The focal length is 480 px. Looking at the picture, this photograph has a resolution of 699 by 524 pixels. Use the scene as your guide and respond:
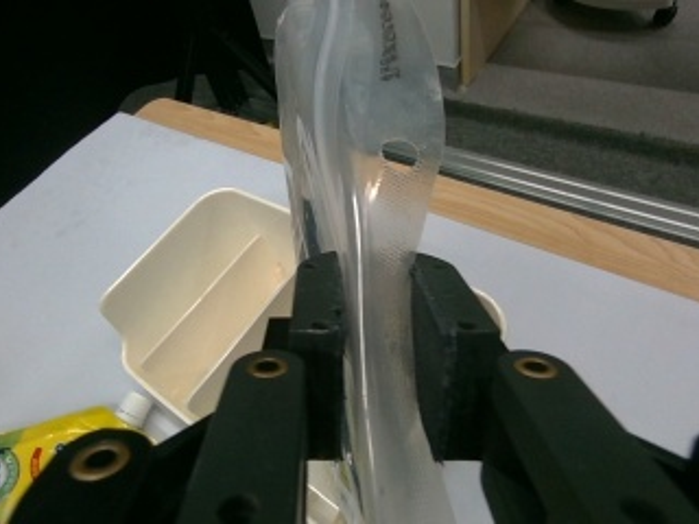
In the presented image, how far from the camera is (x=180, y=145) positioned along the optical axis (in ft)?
1.797

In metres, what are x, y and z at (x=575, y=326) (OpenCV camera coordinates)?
(0.156, 0.044, 0.332)

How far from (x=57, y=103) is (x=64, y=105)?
0.020 metres

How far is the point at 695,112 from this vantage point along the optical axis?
1.250 meters

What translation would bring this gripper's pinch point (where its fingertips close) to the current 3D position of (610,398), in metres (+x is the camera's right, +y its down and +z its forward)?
(0.158, 0.078, 0.187)

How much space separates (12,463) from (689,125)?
1.506m

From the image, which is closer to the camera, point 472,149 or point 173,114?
point 173,114

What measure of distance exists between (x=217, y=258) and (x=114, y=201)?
8.47 inches

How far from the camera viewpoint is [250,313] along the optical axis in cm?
37.4

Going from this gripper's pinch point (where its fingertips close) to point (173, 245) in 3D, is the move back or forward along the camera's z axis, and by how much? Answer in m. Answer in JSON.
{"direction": "forward", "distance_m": 0.223}

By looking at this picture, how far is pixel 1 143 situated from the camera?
128.6 centimetres

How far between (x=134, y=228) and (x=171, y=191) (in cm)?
5.6

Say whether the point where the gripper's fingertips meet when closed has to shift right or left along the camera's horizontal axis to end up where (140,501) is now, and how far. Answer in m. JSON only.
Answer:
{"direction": "left", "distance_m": 0.028}

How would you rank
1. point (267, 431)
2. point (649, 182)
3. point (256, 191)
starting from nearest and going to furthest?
point (267, 431) → point (256, 191) → point (649, 182)

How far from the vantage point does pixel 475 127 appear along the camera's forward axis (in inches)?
54.30

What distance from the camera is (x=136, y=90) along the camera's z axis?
1569 mm

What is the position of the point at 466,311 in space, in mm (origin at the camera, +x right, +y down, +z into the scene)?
(20, 9, 84)

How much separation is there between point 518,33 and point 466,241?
150.5 cm

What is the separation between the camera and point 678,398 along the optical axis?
0.293m

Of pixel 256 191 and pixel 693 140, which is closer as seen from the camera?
pixel 256 191

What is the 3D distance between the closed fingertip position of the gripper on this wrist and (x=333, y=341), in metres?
0.037

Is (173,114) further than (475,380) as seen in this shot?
Yes

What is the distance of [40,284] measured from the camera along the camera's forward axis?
0.454 meters

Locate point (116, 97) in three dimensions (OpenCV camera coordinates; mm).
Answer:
(-765, -543, 1523)

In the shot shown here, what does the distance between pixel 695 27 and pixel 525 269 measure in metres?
1.574

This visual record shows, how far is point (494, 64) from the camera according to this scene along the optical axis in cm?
153.5

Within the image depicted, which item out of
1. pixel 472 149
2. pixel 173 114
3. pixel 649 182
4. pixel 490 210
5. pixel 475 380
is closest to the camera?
pixel 475 380
